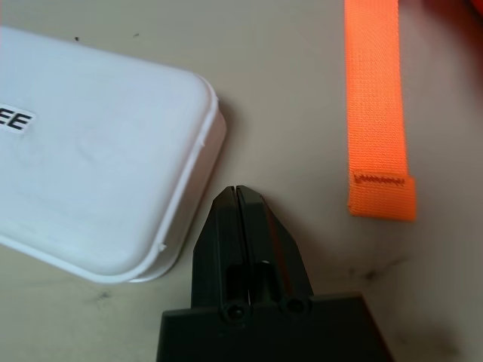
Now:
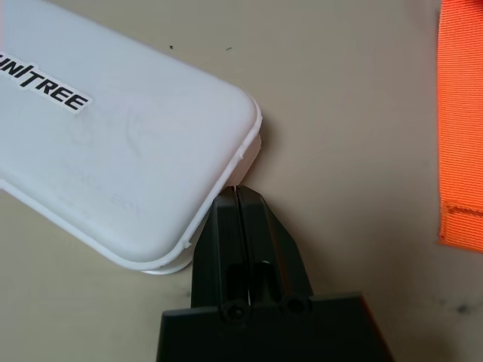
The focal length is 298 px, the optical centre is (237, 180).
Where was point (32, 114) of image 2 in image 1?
out of view
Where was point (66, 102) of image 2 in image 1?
[8, 124]
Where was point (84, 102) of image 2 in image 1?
[28, 120]
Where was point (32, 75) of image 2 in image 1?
out of view
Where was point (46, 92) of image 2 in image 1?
out of view
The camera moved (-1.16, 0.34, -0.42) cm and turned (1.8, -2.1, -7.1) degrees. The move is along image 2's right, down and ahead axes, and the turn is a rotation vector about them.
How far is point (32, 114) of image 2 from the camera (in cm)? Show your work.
Same point in image 1: out of view, so can't triangulate
Depth ≈ 12.7 cm
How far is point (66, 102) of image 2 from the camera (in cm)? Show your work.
Same point in image 1: (8, 124)
Lens distortion: small
Corrected for the turn = (8, 124) rotated by (-1.8, 2.1, 7.1) degrees = (34, 109)
Parallax in x = 34 - 66 = -32 px
Pixels from centre = 34 - 237 = -203 px
Depth = (focal length * move right - pixels from centre * move ahead) / parallax = (298 * (-1.16) - (-203) * (-0.42)) / (-32) = (-345.68 - 85.26) / (-32) = -430.94 / (-32) = 13.5 cm
